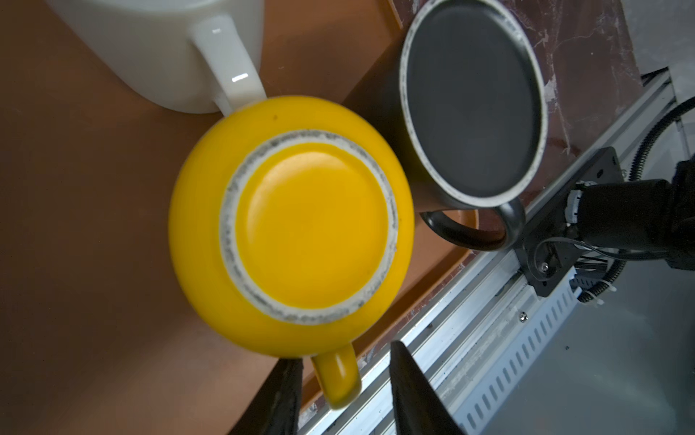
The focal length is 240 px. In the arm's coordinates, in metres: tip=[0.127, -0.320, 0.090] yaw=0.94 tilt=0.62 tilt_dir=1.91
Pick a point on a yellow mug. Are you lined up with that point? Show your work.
Yellow mug: at (290, 212)
Spot straight below the gripper: (344, 358)
Error right in the image ≈ -0.024 m
Error up in the image ≈ 0.052 m
Image right, in the arm's axes = (cos(yaw), sin(yaw)) = (cos(0.94), sin(0.94)) = (0.590, 0.808)
Image up, in the arm's axes = (-sin(yaw), cos(yaw)) = (-0.808, 0.590)
Move = error right × image right + error up × image up = -0.024 × (0.590, 0.808) + 0.052 × (-0.808, 0.590) = (-0.056, 0.011) m
Target = tip + move = (0.127, -0.320) + (-0.056, 0.011) = (0.071, -0.309) m
Distance to move = √((-0.056)² + 0.011²) = 0.057 m
Lined up (within 0.02 m)? 0.057 ≥ 0.02, so no
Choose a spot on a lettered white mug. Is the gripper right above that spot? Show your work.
Lettered white mug: at (182, 49)
Spot straight below the gripper: (344, 358)
Error right in the image ≈ -0.059 m
Error up in the image ≈ 0.111 m
Image right, in the arm's axes = (cos(yaw), sin(yaw)) = (cos(0.94), sin(0.94)) = (0.590, 0.808)
Image up, in the arm's axes = (-sin(yaw), cos(yaw)) = (-0.808, 0.590)
Move = error right × image right + error up × image up = -0.059 × (0.590, 0.808) + 0.111 × (-0.808, 0.590) = (-0.124, 0.018) m
Target = tip + move = (0.127, -0.320) + (-0.124, 0.018) = (0.003, -0.302) m
Distance to move = √((-0.124)² + 0.018²) = 0.125 m
Lined up (within 0.02 m)? 0.125 ≥ 0.02, so no
